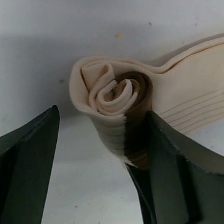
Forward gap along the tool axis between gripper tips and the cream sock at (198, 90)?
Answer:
0.04 m
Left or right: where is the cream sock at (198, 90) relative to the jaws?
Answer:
right
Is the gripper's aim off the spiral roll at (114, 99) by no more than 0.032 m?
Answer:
yes
